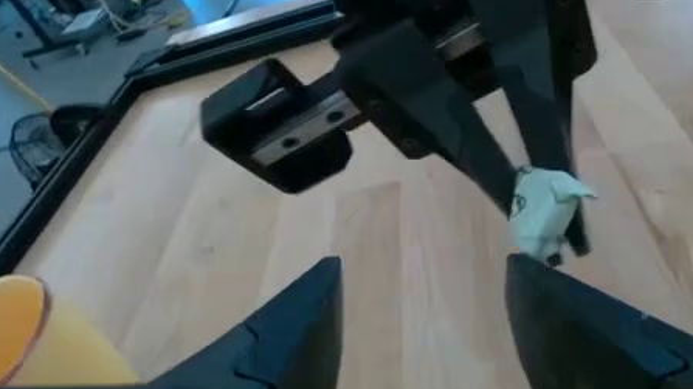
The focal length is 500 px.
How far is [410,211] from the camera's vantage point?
333 millimetres

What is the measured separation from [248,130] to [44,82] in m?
4.25

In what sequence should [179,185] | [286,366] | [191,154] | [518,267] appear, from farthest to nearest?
[191,154], [179,185], [518,267], [286,366]

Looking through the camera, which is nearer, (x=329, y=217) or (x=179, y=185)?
(x=329, y=217)

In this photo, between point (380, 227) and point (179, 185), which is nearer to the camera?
point (380, 227)

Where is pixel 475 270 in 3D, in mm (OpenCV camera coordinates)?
(73, 43, 282)

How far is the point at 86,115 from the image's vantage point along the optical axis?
59.6 cm

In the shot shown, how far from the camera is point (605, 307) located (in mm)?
76

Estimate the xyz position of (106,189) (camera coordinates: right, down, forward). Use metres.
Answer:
(-0.232, -0.005, 0.499)

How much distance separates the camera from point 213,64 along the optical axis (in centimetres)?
63.0

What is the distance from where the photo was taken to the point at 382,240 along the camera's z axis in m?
0.32

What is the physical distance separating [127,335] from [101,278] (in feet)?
0.25

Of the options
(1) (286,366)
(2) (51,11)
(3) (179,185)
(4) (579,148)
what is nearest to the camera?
(1) (286,366)

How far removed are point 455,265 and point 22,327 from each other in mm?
221

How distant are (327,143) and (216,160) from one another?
0.935ft

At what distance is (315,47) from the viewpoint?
1.907 ft

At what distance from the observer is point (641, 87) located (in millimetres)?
343

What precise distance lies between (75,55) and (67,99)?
0.92 m

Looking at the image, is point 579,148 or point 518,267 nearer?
point 518,267

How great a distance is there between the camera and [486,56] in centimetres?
16.8

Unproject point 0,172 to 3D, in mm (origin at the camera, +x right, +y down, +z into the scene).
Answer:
(-1870, -119, 2804)

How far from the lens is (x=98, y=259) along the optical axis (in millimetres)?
420

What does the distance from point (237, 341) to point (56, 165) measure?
55.7 cm
